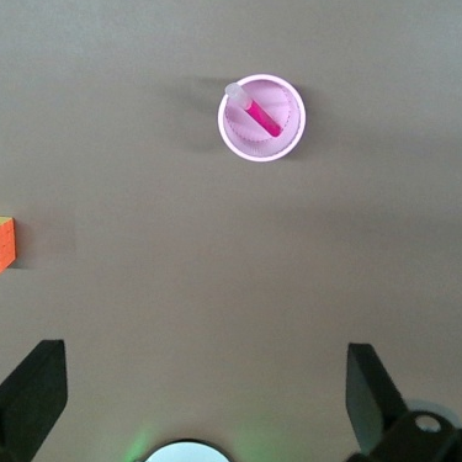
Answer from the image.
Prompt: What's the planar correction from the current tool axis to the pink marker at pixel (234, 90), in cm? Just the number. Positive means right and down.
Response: [0.8, -13.4]

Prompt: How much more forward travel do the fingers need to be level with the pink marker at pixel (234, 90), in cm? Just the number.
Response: 32.3

